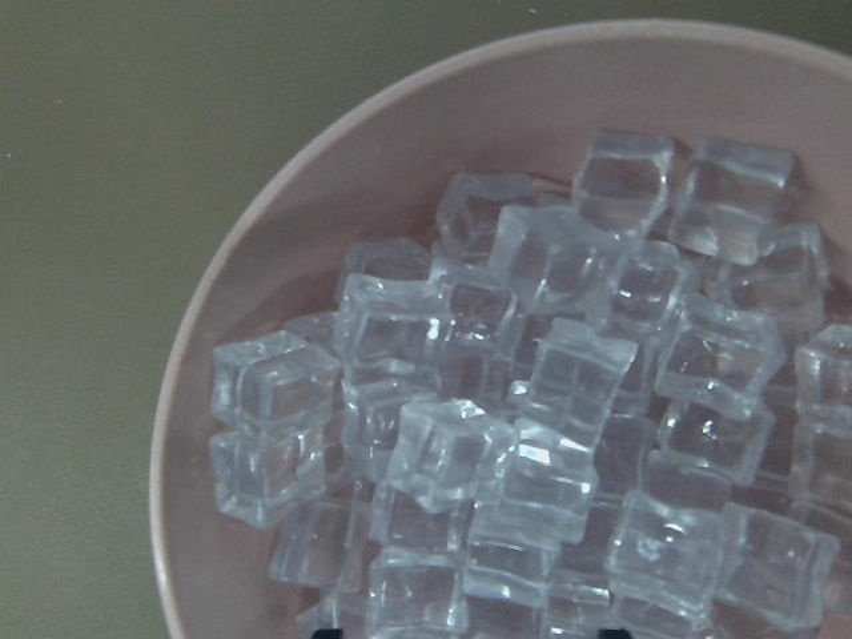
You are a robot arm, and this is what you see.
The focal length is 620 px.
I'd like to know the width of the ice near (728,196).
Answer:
0.9 inches
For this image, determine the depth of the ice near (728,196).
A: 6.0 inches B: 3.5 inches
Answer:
A
